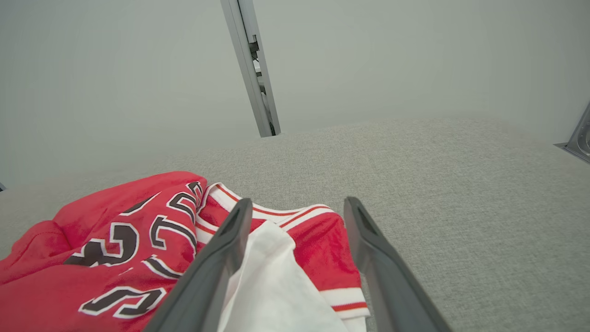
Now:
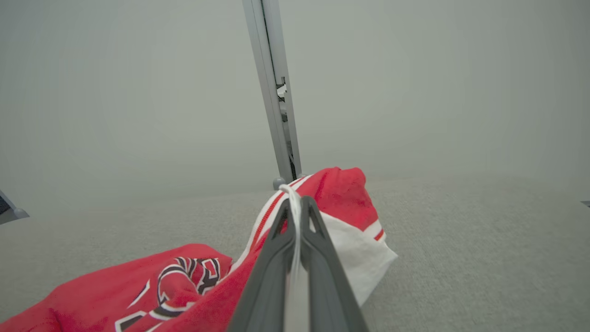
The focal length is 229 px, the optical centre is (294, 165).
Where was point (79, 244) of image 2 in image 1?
[77, 189]
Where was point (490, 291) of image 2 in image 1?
[417, 178]
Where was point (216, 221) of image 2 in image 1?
[198, 159]
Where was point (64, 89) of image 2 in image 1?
[42, 61]
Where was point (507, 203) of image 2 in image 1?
[448, 126]
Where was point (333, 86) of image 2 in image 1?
[302, 43]
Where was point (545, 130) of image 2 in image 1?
[501, 76]
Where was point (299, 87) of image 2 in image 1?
[271, 45]
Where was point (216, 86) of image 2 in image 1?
[191, 48]
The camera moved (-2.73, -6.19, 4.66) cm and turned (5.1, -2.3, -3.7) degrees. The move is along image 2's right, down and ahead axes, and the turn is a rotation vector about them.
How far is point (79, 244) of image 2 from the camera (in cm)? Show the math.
In image 1: (77, 189)
Lens distortion: too large to triangulate
Estimated depth ≈ 30.3 cm
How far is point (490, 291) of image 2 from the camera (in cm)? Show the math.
In image 1: (417, 178)
Lens distortion: too large to triangulate
Estimated depth ≈ 18.4 cm
